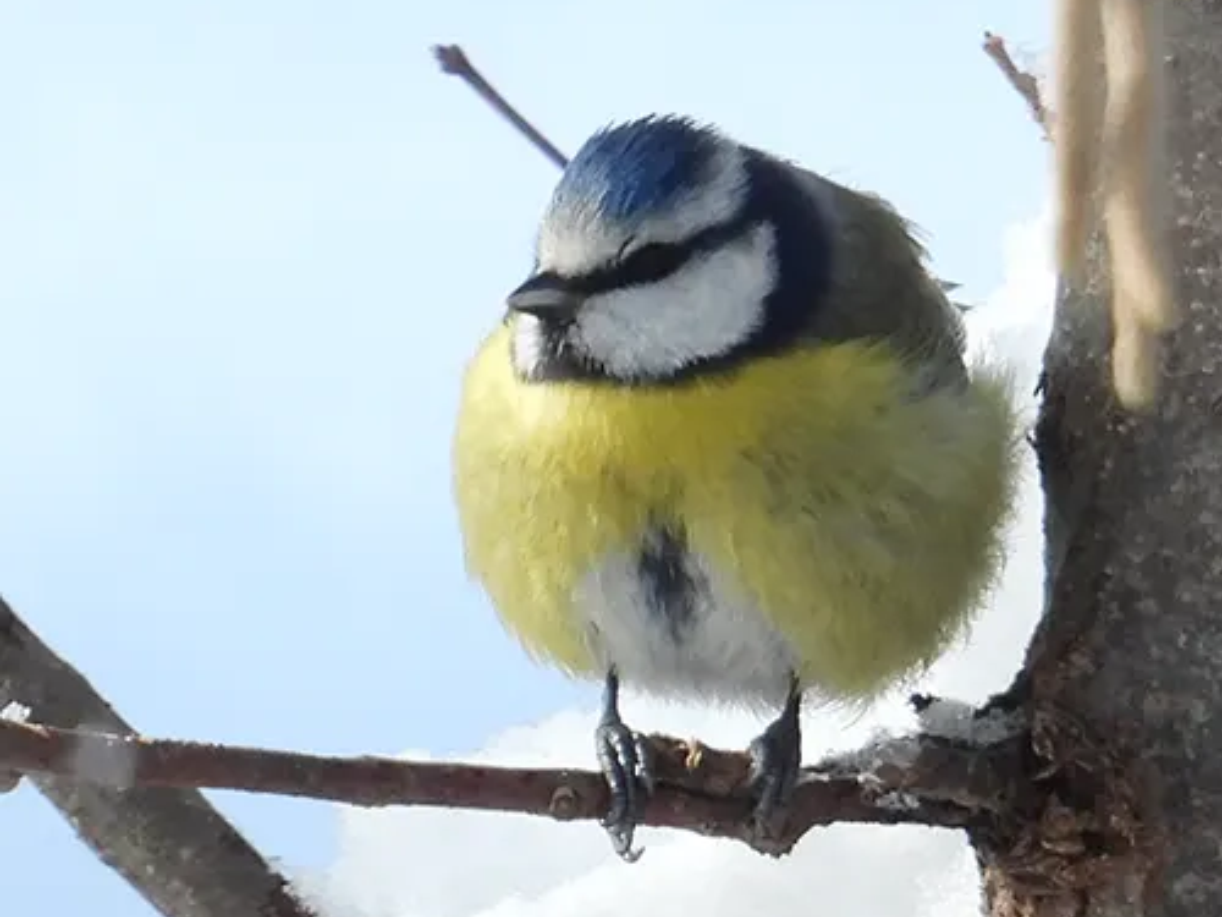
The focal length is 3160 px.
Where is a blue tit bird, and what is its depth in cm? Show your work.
Pixel: (731, 446)
Edge pixels: (680, 123), (775, 820)
Size in the image = √((775 - 680)² + (820 - 123)²) = 703 px
Actual size ≈ 7.3 cm
Distance from the camera = focal length · actual size / size in the image = 3160 · 7.3 / 703 = 32.8 cm
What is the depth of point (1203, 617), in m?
0.284
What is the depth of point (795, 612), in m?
0.320
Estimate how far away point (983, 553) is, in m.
0.330
